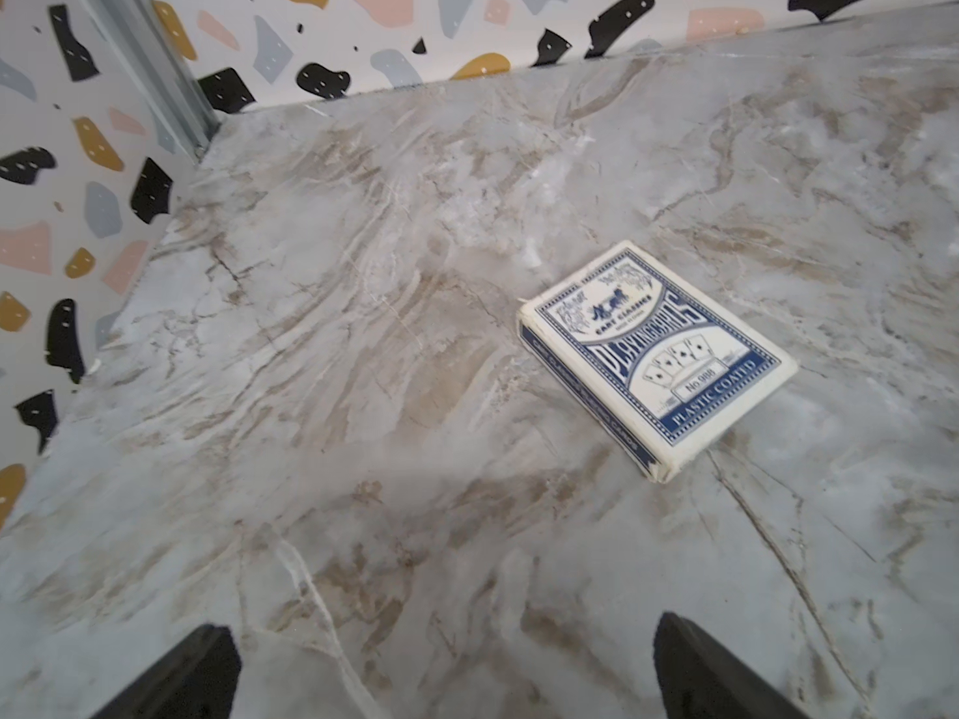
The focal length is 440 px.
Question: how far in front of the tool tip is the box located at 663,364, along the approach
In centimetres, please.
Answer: Something like 9.8 centimetres.

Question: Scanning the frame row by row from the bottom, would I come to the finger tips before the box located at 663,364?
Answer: Yes.

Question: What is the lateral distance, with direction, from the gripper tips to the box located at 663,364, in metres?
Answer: Just about 0.086 metres right.

